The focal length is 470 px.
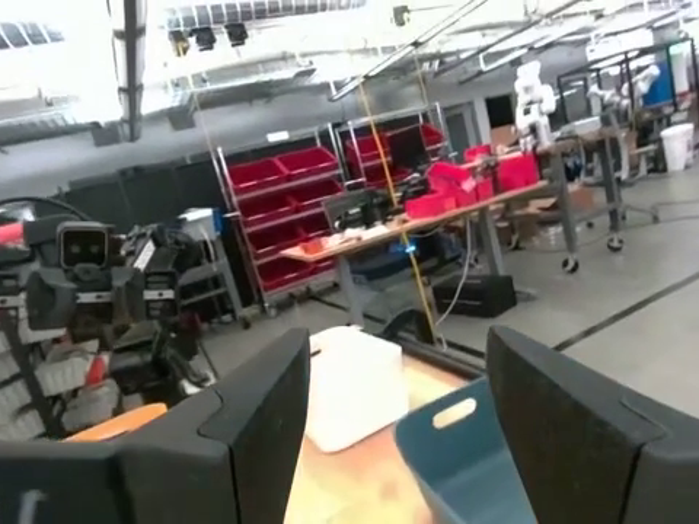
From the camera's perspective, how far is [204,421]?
6.3 cm

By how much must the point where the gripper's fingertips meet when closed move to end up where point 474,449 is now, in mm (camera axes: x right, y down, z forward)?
(105, 155, 327)

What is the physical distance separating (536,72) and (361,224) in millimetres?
1645

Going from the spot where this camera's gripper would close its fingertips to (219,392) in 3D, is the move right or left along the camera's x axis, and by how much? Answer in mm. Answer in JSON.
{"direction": "left", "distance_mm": 31}

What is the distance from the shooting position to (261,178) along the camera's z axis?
3951 mm

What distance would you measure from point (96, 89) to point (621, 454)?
13.814ft

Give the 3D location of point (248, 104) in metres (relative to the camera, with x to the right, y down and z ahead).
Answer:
(-0.962, -1.499, 4.481)

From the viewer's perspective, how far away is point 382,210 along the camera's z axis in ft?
9.573

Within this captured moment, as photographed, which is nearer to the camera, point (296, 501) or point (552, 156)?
point (296, 501)

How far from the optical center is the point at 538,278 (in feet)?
11.575

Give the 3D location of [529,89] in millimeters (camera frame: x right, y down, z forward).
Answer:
(1229, -1179, 3213)

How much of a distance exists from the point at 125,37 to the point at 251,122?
177.2 centimetres

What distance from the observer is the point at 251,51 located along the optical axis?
4.014 metres

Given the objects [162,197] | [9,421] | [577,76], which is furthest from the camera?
[577,76]

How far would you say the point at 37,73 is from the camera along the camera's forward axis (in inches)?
125.30

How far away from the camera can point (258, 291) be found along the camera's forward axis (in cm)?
408.3

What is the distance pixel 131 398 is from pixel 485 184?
268.3 cm

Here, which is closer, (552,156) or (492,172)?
(492,172)

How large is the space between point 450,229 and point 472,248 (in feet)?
0.795

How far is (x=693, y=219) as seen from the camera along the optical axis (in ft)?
12.901

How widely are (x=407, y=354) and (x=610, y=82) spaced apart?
5.167 metres

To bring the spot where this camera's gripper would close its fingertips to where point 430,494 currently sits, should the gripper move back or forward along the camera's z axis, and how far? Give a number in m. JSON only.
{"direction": "forward", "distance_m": 0.251}

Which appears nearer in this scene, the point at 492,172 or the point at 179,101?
the point at 492,172

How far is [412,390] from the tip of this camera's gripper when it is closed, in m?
0.542

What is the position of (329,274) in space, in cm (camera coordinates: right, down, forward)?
(-17.3, 11.0, 414.6)

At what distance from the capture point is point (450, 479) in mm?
425

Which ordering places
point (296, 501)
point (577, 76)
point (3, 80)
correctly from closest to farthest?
point (296, 501) → point (3, 80) → point (577, 76)
